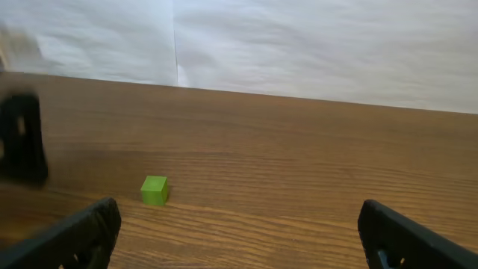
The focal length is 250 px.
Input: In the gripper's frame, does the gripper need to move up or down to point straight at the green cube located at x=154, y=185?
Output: down
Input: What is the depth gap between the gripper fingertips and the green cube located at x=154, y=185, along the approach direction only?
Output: 0.171 m
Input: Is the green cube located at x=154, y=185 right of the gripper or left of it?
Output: left
